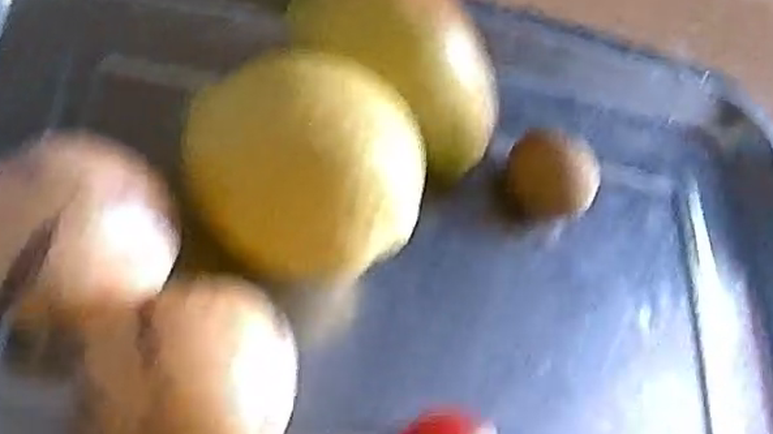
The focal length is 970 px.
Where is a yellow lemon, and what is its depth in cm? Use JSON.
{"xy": [304, 163], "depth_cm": 23.1}
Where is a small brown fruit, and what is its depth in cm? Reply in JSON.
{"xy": [548, 173], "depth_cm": 28.5}
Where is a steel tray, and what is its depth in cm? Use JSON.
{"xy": [748, 396], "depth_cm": 28.4}
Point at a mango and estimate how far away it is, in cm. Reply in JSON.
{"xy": [403, 50], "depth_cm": 26.0}
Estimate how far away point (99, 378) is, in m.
0.205
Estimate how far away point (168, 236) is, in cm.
23.0
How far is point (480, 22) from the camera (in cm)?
31.9
